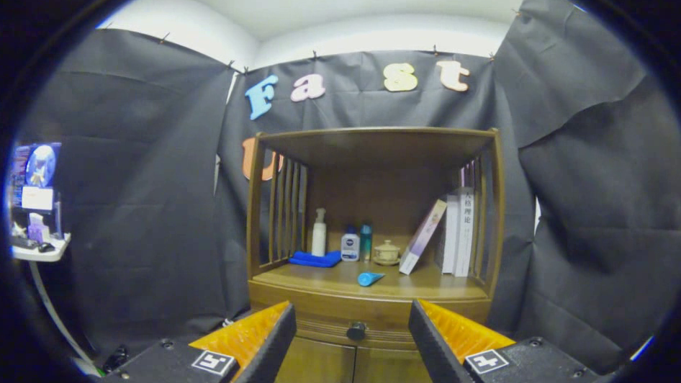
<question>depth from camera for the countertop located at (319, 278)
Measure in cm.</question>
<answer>59.9 cm</answer>
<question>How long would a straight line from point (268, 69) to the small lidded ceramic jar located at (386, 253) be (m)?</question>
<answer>1.663 m</answer>
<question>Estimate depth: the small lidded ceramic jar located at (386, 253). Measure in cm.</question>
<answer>74.8 cm</answer>
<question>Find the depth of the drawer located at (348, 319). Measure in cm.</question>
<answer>47.4 cm</answer>
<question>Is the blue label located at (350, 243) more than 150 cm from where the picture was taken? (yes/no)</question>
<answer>No</answer>
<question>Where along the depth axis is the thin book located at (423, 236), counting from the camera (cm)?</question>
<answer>63.9 cm</answer>
